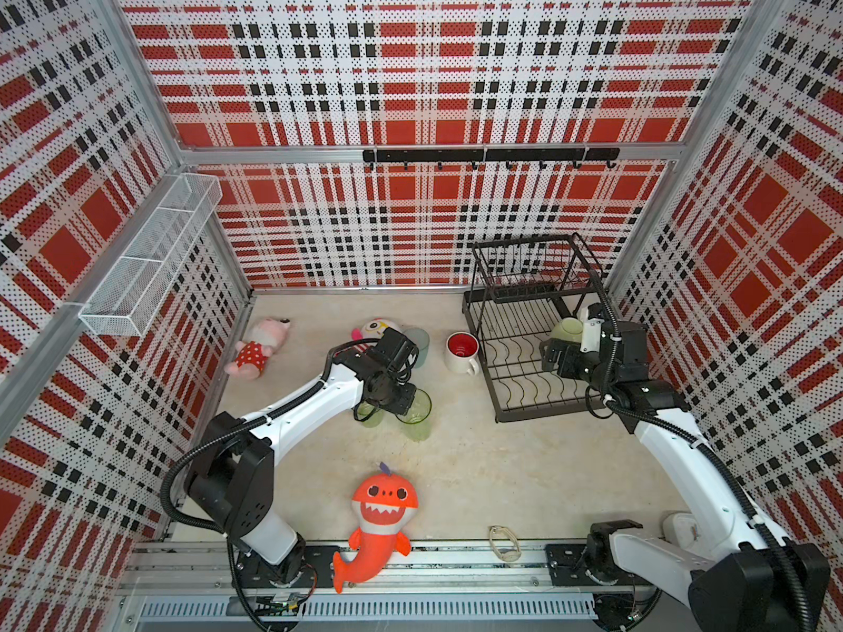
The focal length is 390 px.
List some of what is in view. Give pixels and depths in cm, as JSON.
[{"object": "aluminium base rail", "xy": [437, 583], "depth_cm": 74.4}, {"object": "pink pig plush red dress", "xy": [265, 337], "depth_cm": 104.7}, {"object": "orange shark plush", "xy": [384, 503], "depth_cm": 75.4}, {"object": "rubber band loop", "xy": [503, 540], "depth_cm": 77.5}]
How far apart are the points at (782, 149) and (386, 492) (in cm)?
96.5
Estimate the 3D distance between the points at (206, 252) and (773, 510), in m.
1.405
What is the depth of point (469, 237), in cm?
115.5
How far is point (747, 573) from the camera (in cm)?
37.6
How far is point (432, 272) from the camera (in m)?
1.271
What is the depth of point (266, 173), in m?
0.961
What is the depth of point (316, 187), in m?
1.002
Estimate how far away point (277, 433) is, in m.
0.470
